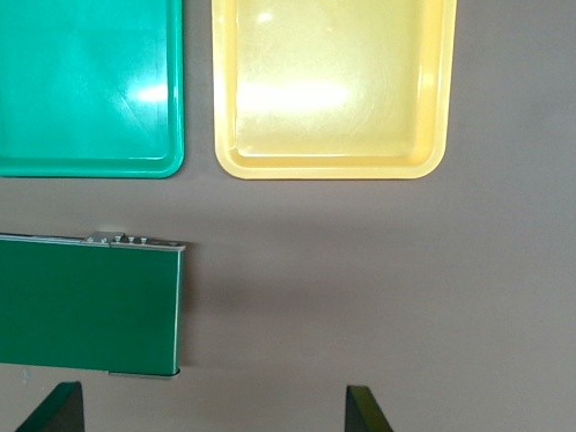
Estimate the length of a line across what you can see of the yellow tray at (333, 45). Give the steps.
Physical size ≈ 26.5 cm
Edge pixels: (214, 66), (450, 66)
Size in pixels = 450 - 214 = 236 px
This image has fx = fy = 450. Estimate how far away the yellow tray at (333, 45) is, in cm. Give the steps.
Distance = focal length * physical size / size in pixels = 450 * 26.5 / 236 = 50.5 cm
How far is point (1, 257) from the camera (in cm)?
49.8
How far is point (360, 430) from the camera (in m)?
0.128
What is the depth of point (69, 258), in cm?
49.7
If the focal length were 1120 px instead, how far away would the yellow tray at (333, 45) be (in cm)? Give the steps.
Distance = focal length * physical size / size in pixels = 1120 * 26.5 / 236 = 125.8 cm
